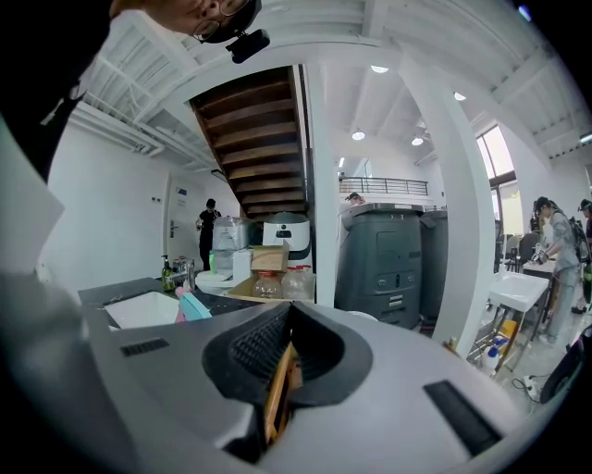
Give me the direct distance from point column 329, row 265 to point column 235, row 194. I need it in cm. Digits only. -> 220.1
Pick the farther one: point column 402, row 319 or point column 235, row 194. -> point column 235, row 194
What distance separates point column 405, row 232 from the camera (cm)? Digits only. -> 76.5
Can you measure point column 183, row 235 to point column 404, row 125 (cm)? Digits only. -> 829.0
I'd like the distance from the camera to point column 329, row 265. I need it in cm. Digits only. -> 71.8
